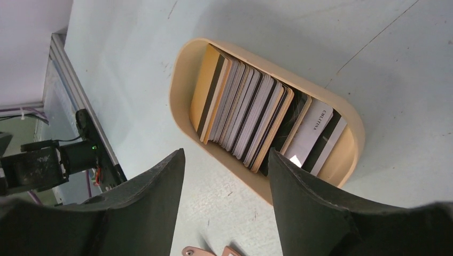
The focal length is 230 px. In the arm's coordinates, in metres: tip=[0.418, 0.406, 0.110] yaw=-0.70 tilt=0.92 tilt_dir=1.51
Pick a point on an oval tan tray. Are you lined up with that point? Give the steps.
Oval tan tray: at (340, 164)
Spot straight below the gripper: (272, 136)
Gap right in the image ≈ 0.052 m
Gap up in the image ≈ -0.019 m
Image right, in the arm's axes = (cos(yaw), sin(yaw)) = (cos(-0.70), sin(-0.70)) = (0.765, -0.644)
Image up, in the arm's axes = (-sin(yaw), cos(yaw)) = (0.644, 0.765)
Move = gap right * image right + gap up * image up = 0.052 * (0.765, -0.644) + (-0.019) * (0.644, 0.765) = (0.028, -0.048) m
Goal = tip + move = (0.418, 0.406) + (0.028, -0.048) = (0.446, 0.358) m
Distance to move = sqrt(0.028^2 + (-0.048)^2) = 0.056 m
Lined up (within 0.02 m)? 0.056 >= 0.02, so no
